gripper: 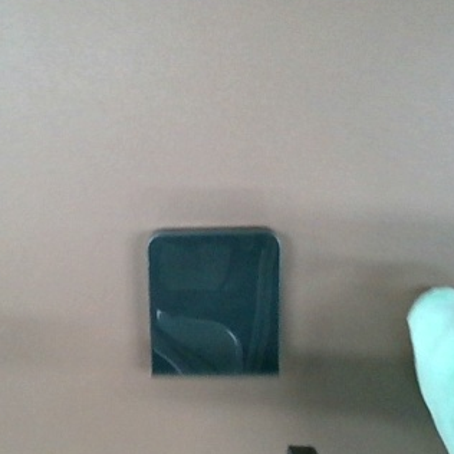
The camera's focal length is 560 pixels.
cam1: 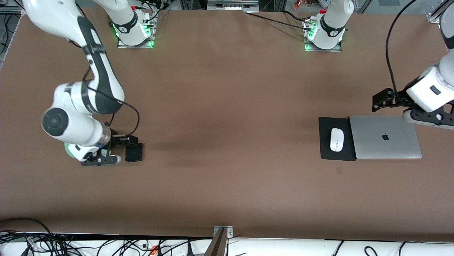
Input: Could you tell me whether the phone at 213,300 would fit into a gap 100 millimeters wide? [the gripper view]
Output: Yes
